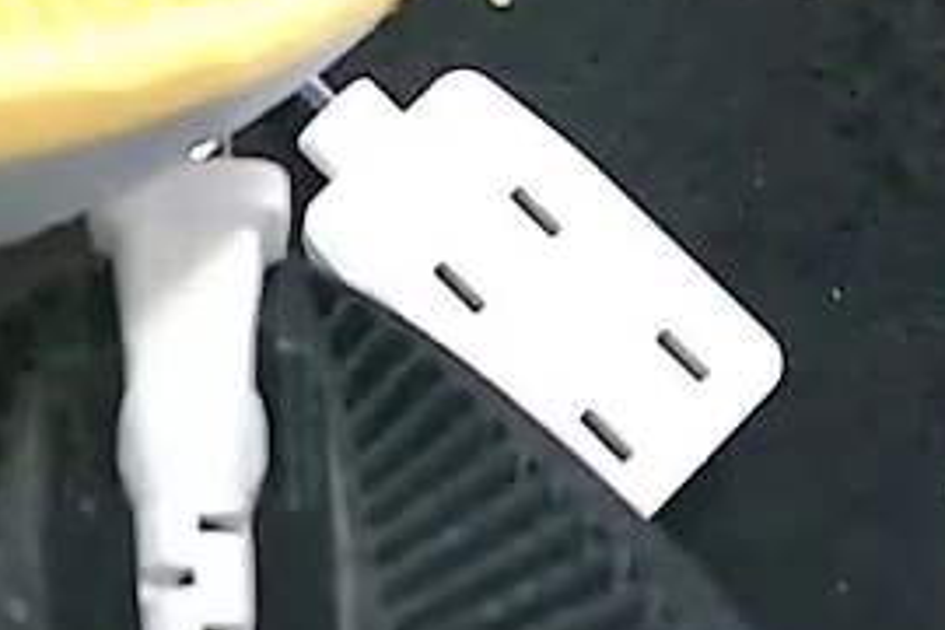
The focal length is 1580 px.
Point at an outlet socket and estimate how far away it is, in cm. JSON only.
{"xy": [547, 278], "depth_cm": 17.1}
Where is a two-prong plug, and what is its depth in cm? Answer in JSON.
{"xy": [187, 474], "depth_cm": 11.4}
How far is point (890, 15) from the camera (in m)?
0.20
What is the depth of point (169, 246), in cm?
11.9
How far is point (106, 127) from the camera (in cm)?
9.1
